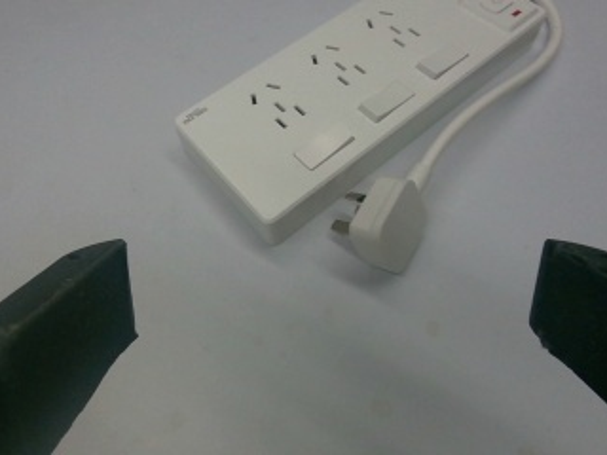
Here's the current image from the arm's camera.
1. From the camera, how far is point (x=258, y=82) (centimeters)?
22.5 cm, roughly.
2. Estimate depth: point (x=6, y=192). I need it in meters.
0.230 m, roughly.
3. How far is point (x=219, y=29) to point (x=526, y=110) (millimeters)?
About 207 mm.
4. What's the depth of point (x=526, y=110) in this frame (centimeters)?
It's 24.2 cm away.
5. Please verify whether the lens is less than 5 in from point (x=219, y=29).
nope
